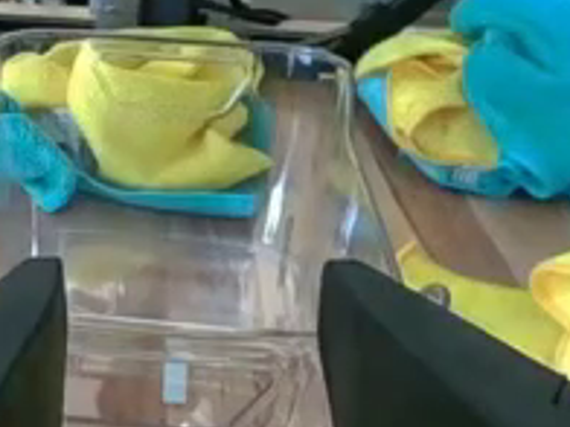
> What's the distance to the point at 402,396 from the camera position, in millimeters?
roughly 85 mm
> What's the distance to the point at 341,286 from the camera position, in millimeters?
roughly 101 mm
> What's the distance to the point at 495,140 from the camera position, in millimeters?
roughly 558 mm
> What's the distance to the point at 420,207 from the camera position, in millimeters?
roughly 553 mm
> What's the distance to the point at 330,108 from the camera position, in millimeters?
roughly 678 mm
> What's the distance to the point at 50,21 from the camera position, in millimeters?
roughly 755 mm
